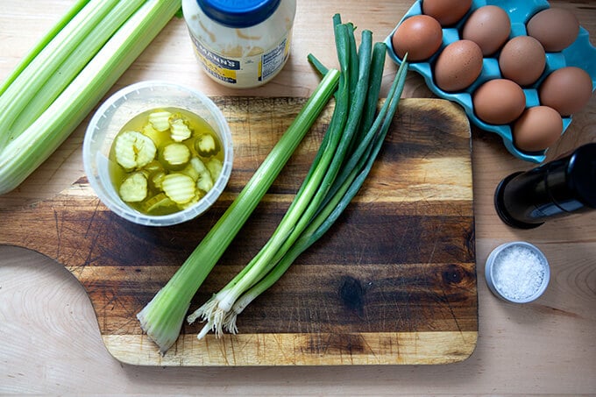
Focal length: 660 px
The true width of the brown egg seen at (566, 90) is 4.2 cm.
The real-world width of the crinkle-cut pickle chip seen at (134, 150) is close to 3.5 cm.
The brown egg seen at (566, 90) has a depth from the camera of 60.7 cm.
